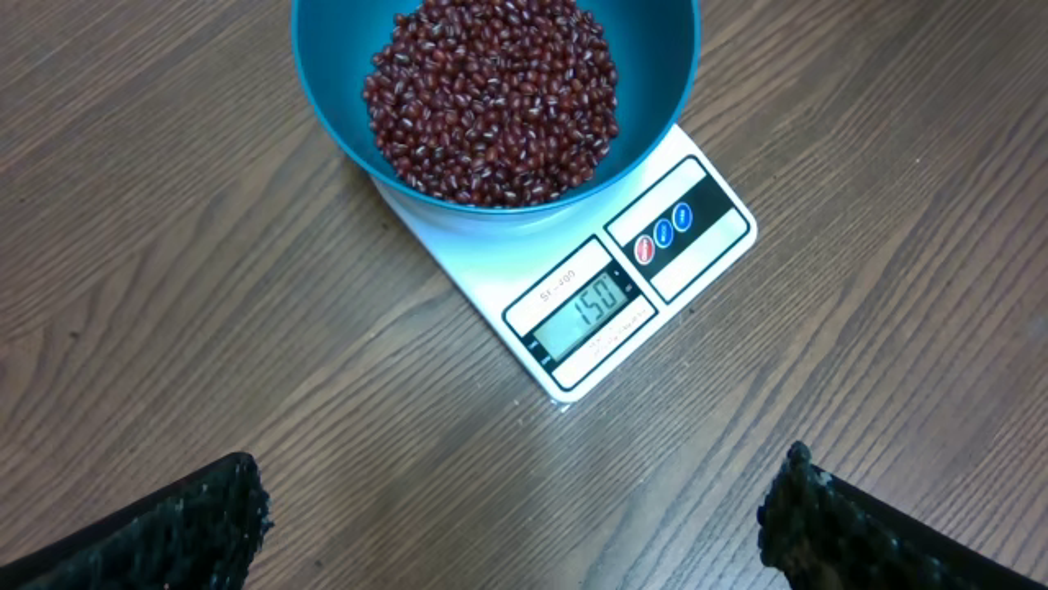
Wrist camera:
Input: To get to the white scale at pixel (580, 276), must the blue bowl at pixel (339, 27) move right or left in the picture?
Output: right
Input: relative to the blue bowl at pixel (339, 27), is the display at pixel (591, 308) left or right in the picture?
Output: right
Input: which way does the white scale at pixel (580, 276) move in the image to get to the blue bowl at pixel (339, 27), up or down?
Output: up
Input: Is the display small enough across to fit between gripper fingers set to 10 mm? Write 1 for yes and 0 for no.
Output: 0
